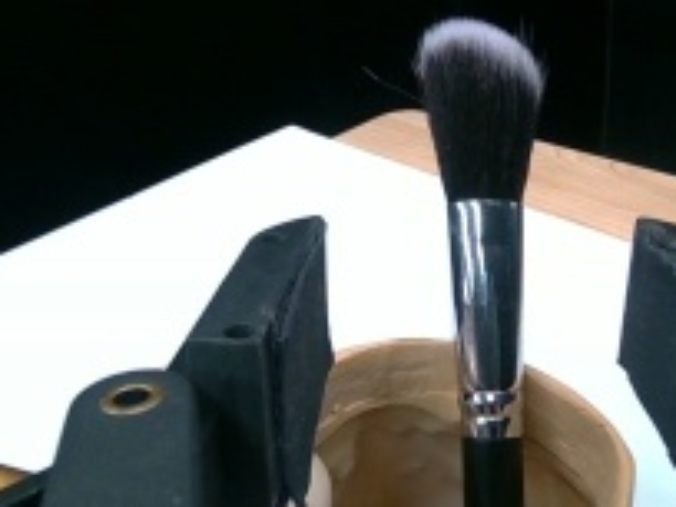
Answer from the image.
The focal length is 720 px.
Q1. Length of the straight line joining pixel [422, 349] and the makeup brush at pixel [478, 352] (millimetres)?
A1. About 38 mm.

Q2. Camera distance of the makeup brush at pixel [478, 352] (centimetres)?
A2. About 11.7 cm.

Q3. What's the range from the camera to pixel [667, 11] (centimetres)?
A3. About 125.3 cm.

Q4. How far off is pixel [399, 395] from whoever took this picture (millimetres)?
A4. About 161 mm.

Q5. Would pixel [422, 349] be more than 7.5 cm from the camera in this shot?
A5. Yes.

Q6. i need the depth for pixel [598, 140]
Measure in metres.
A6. About 1.359 m.

